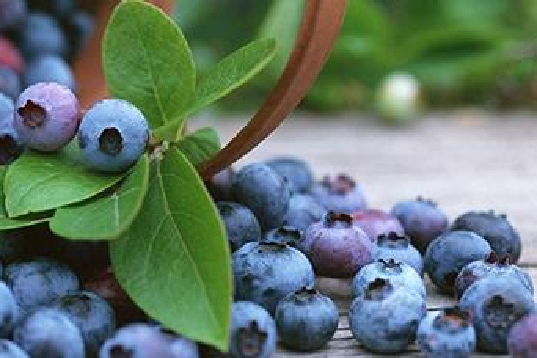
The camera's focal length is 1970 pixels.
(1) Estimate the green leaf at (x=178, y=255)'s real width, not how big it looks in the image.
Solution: 0.7 inches
